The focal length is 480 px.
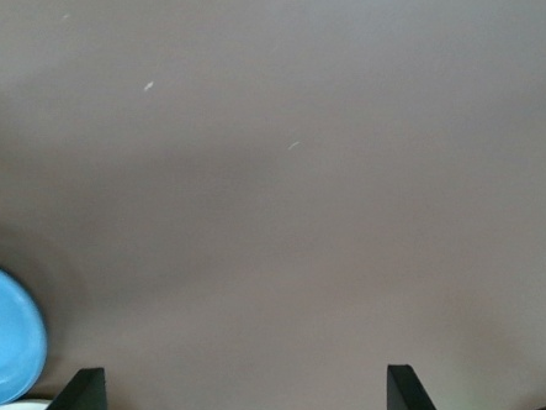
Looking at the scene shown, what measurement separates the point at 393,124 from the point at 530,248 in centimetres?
21.4

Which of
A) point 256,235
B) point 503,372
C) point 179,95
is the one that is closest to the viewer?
point 179,95

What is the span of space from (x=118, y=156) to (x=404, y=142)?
0.989 feet

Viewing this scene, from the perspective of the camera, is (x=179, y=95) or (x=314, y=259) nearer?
(x=179, y=95)

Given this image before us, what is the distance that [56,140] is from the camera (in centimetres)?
50.1

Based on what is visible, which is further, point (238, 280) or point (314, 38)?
point (238, 280)

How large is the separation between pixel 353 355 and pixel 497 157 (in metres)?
0.279

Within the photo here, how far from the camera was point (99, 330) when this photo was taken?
56.6 centimetres

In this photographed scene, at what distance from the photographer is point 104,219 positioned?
526 mm

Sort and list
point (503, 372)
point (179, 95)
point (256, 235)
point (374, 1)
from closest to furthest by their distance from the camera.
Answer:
point (374, 1) → point (179, 95) → point (256, 235) → point (503, 372)

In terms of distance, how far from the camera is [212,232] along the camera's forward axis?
530 mm

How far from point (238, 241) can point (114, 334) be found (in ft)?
0.627

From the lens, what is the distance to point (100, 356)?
576 mm

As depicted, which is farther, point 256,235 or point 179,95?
point 256,235

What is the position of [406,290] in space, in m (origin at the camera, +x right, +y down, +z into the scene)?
(0.153, 0.098, 0.547)

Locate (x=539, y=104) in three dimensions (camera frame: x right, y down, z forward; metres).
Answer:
(0.274, -0.103, 0.483)

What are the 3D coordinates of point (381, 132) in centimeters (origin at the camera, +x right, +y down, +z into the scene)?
(11.3, -7.5, 49.4)

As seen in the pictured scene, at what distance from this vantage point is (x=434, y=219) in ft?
1.709

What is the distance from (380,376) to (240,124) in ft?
1.133

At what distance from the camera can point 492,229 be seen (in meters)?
0.523

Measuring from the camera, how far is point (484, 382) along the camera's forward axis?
581mm

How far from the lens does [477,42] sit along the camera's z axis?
1.528 feet

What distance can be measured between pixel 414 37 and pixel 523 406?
1.539ft
